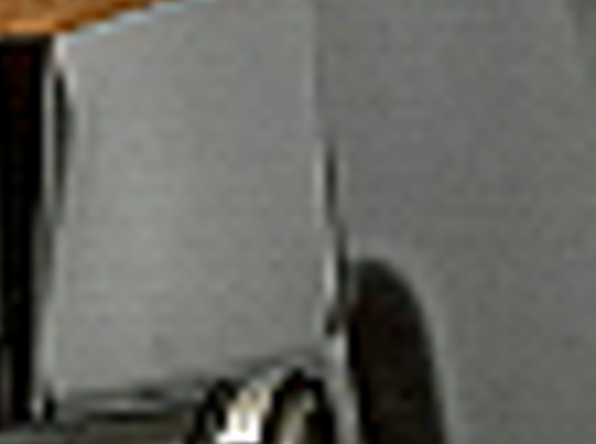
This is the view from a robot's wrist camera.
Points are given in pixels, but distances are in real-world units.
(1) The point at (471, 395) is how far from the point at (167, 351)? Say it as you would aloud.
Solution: seventeen centimetres
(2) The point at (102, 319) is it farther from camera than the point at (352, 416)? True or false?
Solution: true
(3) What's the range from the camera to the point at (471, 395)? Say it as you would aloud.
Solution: forty-one centimetres
